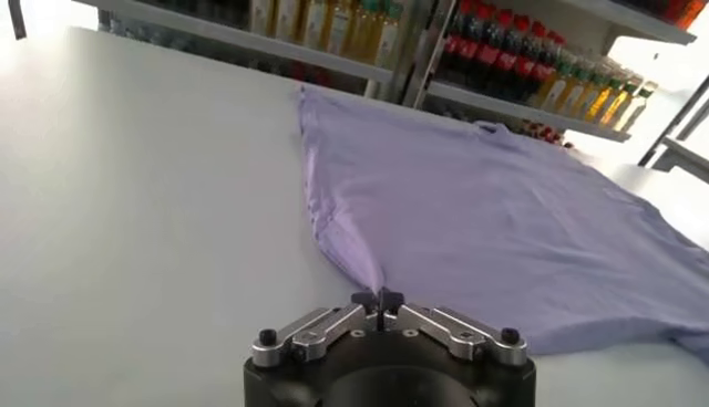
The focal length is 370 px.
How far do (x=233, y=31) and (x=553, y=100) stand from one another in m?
1.056

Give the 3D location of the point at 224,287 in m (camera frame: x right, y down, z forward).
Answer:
(-0.086, 0.052, 0.234)

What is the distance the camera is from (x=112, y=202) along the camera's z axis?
0.863 feet

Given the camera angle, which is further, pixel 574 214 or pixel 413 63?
pixel 413 63

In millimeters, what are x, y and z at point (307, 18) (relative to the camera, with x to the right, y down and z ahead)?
(-139, -520, 997)

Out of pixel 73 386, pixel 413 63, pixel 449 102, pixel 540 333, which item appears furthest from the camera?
pixel 449 102

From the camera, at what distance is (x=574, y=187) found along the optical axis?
1.788ft

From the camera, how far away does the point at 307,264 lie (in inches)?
10.72

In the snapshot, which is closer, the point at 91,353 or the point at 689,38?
the point at 91,353

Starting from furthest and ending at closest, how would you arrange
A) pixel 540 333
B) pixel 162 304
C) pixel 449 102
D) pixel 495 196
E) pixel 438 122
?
pixel 449 102, pixel 438 122, pixel 495 196, pixel 540 333, pixel 162 304

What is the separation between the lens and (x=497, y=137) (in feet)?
2.011

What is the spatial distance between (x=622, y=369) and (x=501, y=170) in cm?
29.2

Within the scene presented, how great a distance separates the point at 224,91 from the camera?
47.2 cm

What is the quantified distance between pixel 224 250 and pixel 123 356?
0.093m

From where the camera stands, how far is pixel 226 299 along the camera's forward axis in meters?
0.228

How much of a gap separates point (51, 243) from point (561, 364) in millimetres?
354

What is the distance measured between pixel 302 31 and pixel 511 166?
752 millimetres

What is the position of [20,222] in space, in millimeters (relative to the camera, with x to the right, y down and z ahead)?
(-210, 10, 225)

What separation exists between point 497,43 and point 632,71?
2.114 feet

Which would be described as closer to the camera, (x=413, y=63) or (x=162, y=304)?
(x=162, y=304)

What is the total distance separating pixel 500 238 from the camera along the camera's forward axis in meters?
0.370

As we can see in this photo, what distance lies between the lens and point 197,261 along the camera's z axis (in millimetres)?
244

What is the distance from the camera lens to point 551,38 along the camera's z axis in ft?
3.859
